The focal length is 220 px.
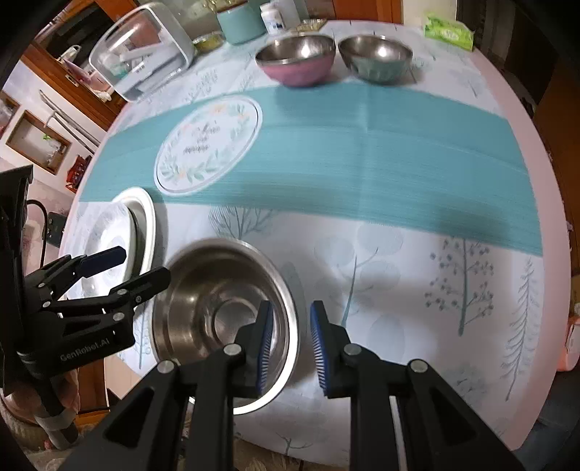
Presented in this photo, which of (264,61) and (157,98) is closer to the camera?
(264,61)

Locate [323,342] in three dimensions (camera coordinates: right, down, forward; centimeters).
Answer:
(1.4, 3.9, 8.7)

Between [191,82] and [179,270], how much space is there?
1.591 feet

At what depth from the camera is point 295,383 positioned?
0.178 metres

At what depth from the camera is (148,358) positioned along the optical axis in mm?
224

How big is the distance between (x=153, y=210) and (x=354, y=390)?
11.91 inches

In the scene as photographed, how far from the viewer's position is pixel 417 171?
0.198m

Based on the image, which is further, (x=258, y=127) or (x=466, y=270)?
(x=258, y=127)

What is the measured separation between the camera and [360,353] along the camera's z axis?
75mm

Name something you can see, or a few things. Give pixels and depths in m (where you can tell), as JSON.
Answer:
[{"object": "tablecloth", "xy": [362, 152], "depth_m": 0.220}, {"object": "pink bowl", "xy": [295, 63], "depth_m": 0.210}, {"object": "grey-green steel bowl", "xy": [376, 58]}]

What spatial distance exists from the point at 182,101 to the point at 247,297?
438mm

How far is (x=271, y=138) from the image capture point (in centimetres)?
25.6

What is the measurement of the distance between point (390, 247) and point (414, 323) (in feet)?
0.239

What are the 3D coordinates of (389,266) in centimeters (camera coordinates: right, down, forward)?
(8.8, 1.5, 18.5)

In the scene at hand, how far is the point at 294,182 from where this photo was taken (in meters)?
0.231

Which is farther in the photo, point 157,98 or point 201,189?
point 157,98

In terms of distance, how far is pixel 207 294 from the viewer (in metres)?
0.211

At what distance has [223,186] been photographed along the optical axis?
255 mm
